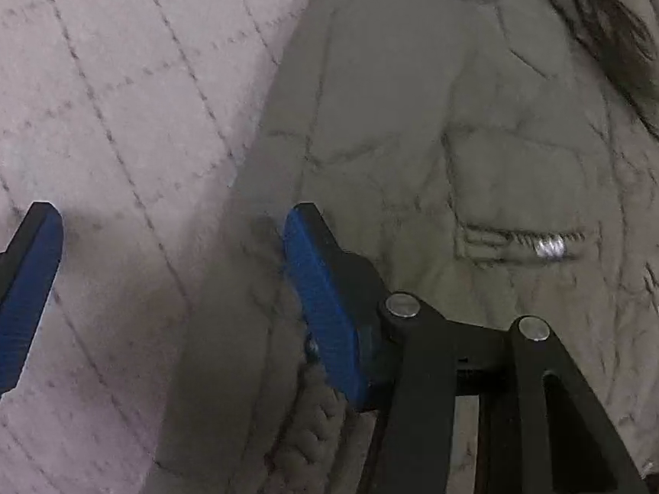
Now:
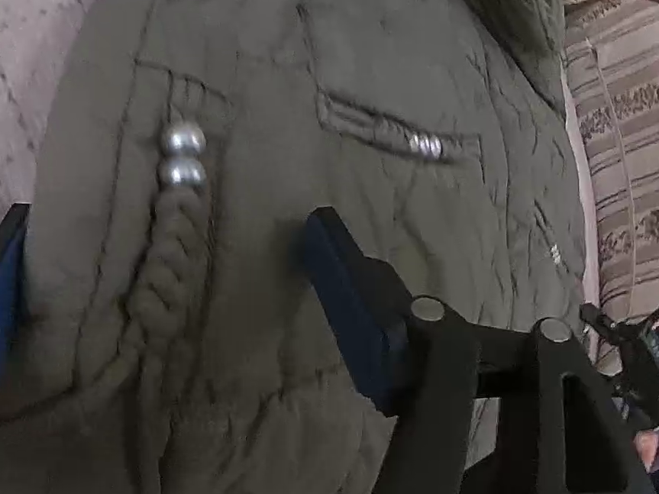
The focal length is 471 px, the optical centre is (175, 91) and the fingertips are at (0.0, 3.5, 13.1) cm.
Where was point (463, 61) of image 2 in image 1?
[588, 133]
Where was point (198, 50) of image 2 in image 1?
[346, 213]
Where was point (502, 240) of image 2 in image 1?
[610, 318]
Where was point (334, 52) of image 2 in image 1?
[474, 177]
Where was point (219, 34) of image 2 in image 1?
[366, 190]
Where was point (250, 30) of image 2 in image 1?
[396, 178]
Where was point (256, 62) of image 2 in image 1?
[401, 212]
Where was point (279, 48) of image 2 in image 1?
[422, 190]
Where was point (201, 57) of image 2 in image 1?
[350, 220]
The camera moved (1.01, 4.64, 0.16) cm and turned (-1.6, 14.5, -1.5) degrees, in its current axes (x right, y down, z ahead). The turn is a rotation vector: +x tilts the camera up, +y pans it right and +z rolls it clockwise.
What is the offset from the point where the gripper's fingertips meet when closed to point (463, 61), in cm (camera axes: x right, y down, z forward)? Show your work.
Same point in image 1: (588, 133)
Lens distortion: too large to triangulate
Depth by eye ≈ 25.4 cm
Right of the camera ≈ 18.1 cm
Down from the camera ≈ -1.9 cm
Offset = (right, down, depth) − fingertips = (18.1, -1.9, 25.4) − (0.0, 3.5, 13.1) = (18.1, -5.4, 12.3) cm
Between the fingers? no
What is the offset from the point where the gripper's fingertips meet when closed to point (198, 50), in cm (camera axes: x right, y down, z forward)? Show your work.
Same point in image 1: (346, 213)
Lens distortion: large, but it mostly cancels out here
With the camera's turn undone = (346, 213) rotated by (1.6, -14.5, 1.5) degrees = (216, 195)
Disparity in y = 195 − 50 = 145 px
Pixels from centre = 195 − 91 = 104 px
Depth = (focal length × move down − pixels from centre × move ahead) / disparity = (471 × 4.64 − 104 × 0.16) / 145 = (2185.44 − 16.64) / 145 = 2168.8 / 145 = 15.0 cm
Right of the camera = (x − centre x) × depth / focal length = (198 − 175) × 15.0 / 471 = 0.7 cm
Down from the camera = (y − centre y) × depth / focal length = (50 − 91) × 15.0 / 471 = -1.3 cm
Offset = (right, down, depth) − fingertips = (0.7, -1.3, 15.0) − (0.0, 3.5, 13.1) = (0.7, -4.8, 1.9) cm
Between the fingers? no
